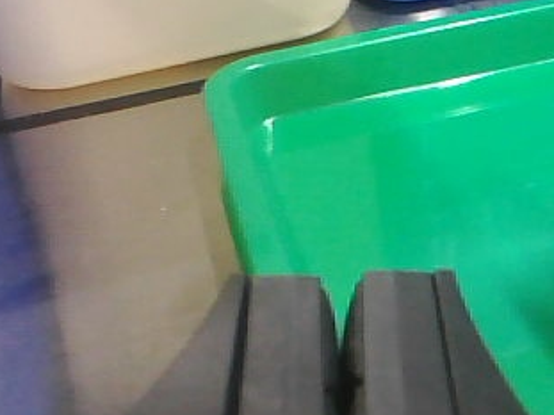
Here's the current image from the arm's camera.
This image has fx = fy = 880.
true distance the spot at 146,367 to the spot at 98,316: 4 centimetres.
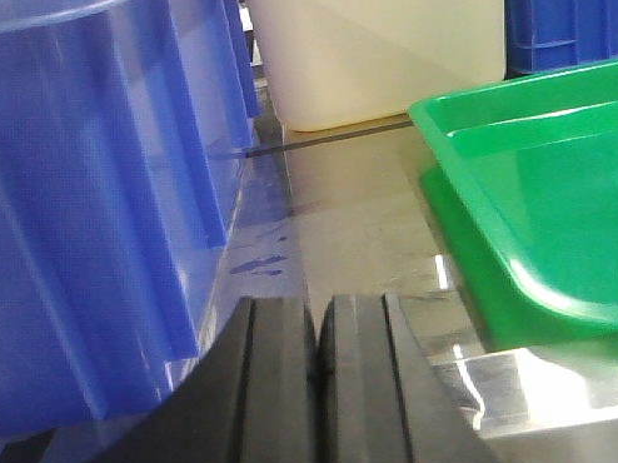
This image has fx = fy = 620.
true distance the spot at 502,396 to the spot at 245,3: 44 centimetres.
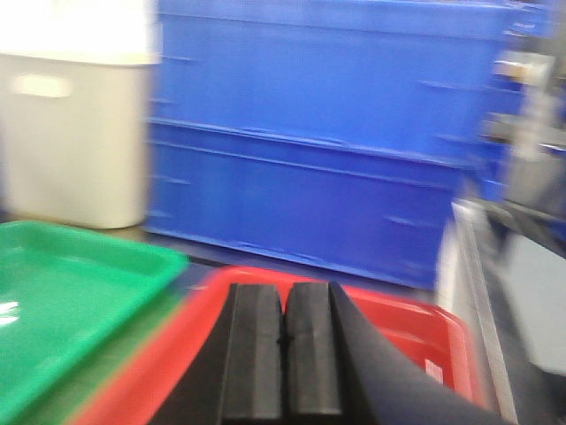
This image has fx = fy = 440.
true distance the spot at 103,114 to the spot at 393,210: 38 centimetres.
